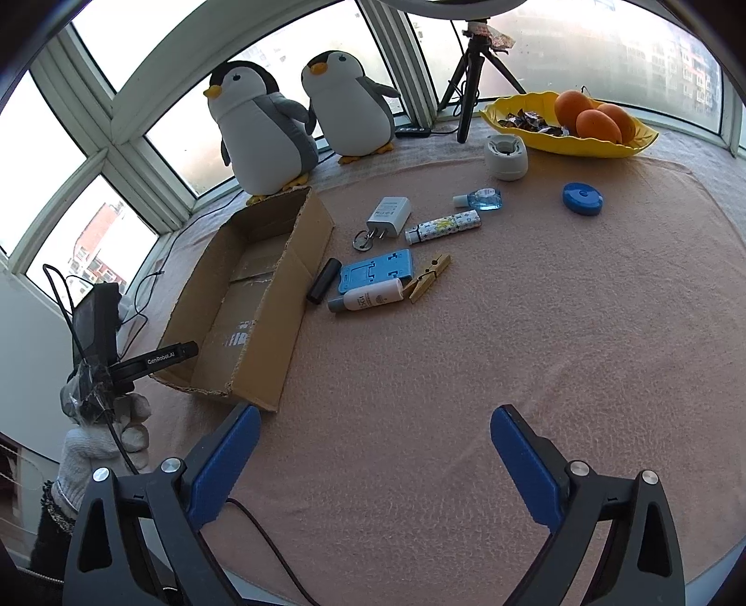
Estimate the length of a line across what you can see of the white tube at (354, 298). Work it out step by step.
Real size ≈ 7.3 cm
Opposite edges: (327, 305), (402, 288)
Size in the image = √((402 − 327)² + (305 − 288)²) = 77 px
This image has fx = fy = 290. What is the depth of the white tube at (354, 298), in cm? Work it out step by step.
Distance from the camera = focal length × real size / size in the image = 290 × 7.3 / 77 = 27.5 cm
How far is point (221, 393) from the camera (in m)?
0.201
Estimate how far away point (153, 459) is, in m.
0.276
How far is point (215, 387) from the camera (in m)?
0.290
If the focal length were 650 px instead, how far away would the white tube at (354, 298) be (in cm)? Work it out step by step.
Distance from the camera = focal length × real size / size in the image = 650 × 7.3 / 77 = 61.6 cm
